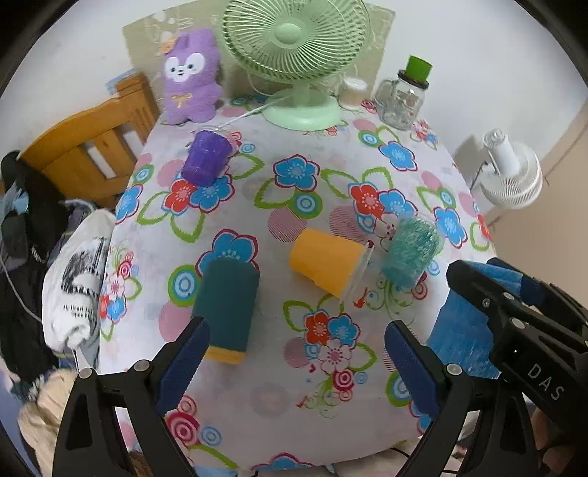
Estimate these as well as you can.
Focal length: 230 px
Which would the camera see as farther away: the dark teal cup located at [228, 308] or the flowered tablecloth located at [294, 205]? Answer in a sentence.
From the camera's viewpoint, the farther of the dark teal cup located at [228, 308] and the flowered tablecloth located at [294, 205] is the flowered tablecloth.
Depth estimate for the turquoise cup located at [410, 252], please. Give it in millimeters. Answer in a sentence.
The distance between the lens and the turquoise cup located at [410, 252] is 245 mm.
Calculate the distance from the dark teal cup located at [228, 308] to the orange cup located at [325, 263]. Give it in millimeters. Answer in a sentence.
The direct distance between the dark teal cup located at [228, 308] and the orange cup located at [325, 263] works out to 110 mm.
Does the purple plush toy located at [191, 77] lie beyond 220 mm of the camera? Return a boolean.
true
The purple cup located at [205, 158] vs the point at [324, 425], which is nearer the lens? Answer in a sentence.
Of the purple cup located at [205, 158] and the point at [324, 425], the camera is closer to the point at [324, 425].
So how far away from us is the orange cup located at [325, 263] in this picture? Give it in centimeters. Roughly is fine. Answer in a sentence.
Measured from the camera, the orange cup located at [325, 263] is 23 cm away.
